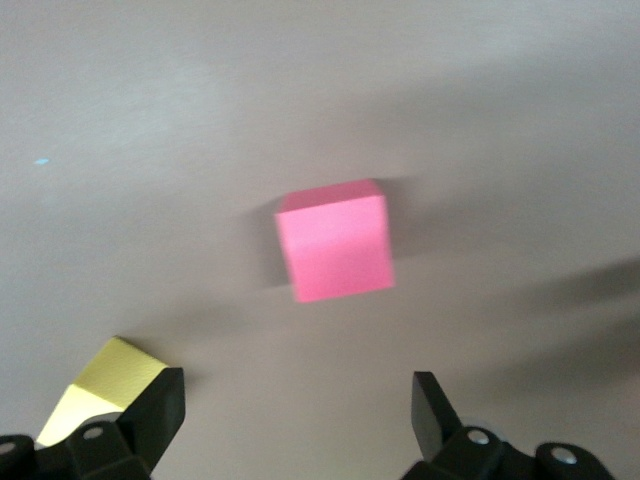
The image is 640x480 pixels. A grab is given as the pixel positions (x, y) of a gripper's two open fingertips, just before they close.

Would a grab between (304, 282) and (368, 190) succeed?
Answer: No

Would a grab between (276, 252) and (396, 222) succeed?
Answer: Yes

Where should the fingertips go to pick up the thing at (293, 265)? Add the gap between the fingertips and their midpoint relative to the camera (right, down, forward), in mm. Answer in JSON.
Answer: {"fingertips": [[276, 247], [394, 224]], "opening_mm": 82, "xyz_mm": [8, -6, 263]}

